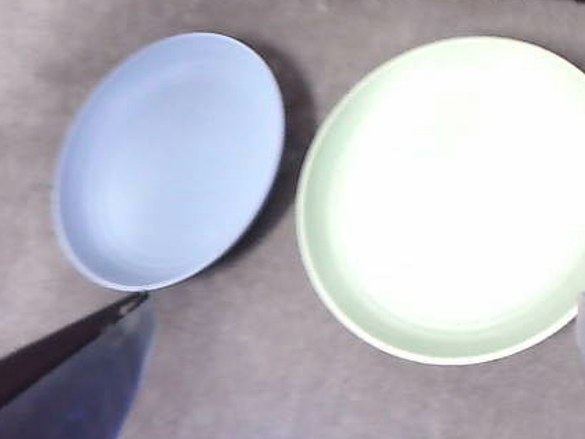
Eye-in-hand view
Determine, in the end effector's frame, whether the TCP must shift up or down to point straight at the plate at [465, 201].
Down.
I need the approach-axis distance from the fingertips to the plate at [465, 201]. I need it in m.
About 0.240 m.
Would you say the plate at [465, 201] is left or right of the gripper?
Right.
